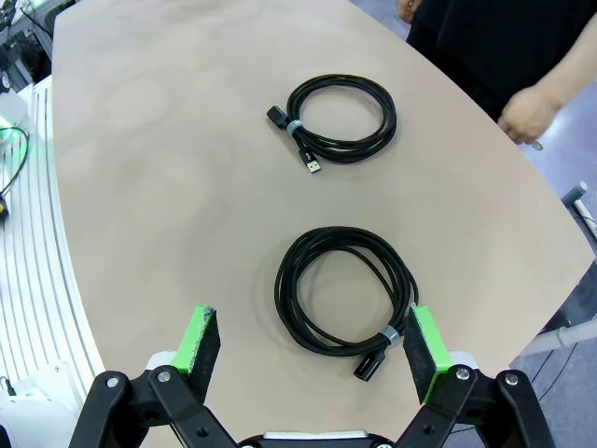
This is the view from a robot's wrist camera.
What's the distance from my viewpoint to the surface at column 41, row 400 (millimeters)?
357
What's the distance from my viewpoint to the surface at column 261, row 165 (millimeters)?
392
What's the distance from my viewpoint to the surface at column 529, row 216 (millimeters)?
363
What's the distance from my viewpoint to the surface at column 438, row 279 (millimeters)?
333
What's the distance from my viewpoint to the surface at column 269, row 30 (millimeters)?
511
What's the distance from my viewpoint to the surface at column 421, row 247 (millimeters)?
348
